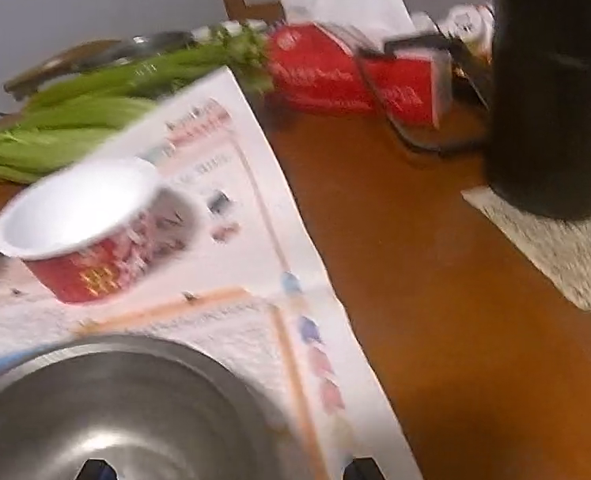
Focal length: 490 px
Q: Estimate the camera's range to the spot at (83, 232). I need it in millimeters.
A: 312 millimeters
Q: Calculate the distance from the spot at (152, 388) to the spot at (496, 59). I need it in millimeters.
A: 295 millimeters
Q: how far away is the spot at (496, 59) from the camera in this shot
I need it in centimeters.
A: 29.8 centimeters
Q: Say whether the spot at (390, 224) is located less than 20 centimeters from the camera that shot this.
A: nope
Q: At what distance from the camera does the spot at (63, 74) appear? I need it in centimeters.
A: 126.2 centimeters
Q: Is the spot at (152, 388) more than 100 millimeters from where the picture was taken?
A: yep
